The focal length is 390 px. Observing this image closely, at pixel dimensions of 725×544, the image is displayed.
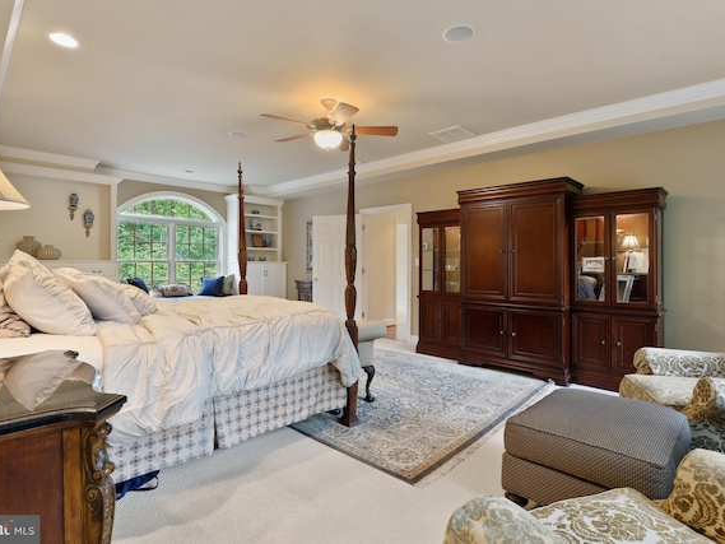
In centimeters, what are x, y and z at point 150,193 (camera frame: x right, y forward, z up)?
(-357, 657, 133)

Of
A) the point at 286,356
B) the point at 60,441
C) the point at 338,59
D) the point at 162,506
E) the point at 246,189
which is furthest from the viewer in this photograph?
the point at 246,189

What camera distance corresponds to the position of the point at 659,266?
12.0ft

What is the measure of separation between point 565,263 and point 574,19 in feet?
7.33

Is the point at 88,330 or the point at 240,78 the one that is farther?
the point at 240,78

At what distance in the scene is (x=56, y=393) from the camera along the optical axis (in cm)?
83

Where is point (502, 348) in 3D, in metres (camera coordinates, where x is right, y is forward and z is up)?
(1.56, 4.36, -0.85)

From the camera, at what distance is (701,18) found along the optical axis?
242 centimetres

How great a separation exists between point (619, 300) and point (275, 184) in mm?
5794

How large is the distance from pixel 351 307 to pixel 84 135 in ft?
13.2

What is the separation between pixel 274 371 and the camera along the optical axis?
93.6 inches

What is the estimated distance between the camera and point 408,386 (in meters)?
3.77

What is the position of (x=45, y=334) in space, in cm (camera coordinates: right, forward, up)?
(-151, 185, -30)

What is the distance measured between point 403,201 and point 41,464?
562cm

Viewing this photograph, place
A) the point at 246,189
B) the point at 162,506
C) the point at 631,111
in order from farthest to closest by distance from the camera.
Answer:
1. the point at 246,189
2. the point at 631,111
3. the point at 162,506

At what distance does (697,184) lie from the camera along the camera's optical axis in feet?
12.0

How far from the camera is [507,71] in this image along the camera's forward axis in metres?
3.09

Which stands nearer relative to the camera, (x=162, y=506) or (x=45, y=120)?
(x=162, y=506)

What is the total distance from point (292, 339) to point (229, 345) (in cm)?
41

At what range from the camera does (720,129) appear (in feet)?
11.7

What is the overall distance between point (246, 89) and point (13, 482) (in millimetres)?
3374

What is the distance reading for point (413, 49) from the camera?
276cm

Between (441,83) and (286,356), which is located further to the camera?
(441,83)
